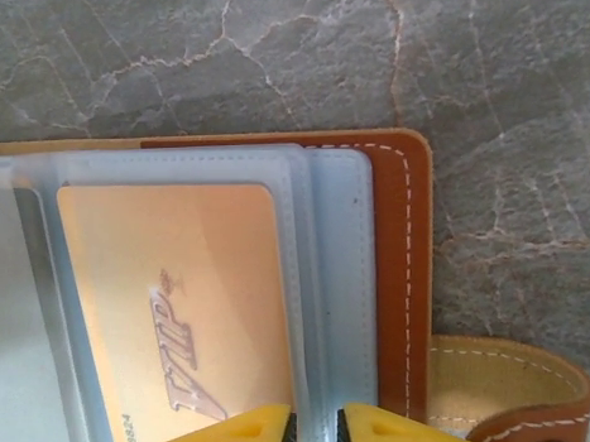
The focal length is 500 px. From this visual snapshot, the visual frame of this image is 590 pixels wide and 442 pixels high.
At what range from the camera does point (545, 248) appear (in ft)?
0.287

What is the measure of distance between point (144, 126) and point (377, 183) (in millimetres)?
53

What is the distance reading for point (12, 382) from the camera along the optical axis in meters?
0.128

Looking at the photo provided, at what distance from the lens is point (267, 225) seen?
88 millimetres

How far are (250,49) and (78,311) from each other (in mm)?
71

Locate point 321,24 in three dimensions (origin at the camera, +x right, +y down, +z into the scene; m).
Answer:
(0.005, -0.036, 0.091)

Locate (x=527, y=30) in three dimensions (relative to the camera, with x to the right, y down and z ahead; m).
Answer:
(0.038, -0.031, 0.080)

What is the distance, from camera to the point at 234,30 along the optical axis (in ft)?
0.319

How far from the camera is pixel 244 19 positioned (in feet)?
0.315

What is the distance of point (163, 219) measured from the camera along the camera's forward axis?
0.096 metres

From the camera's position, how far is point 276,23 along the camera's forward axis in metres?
0.094

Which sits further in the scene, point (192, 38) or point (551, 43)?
point (192, 38)

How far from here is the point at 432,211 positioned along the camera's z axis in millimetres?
93

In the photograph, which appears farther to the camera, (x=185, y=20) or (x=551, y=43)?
(x=185, y=20)

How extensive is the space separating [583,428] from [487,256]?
0.111ft

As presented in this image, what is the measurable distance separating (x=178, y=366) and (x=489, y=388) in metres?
0.063

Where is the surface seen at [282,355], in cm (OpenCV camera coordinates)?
(-0.2, 2.5, 9.3)

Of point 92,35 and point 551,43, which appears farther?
point 92,35

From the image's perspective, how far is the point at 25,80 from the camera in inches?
4.60
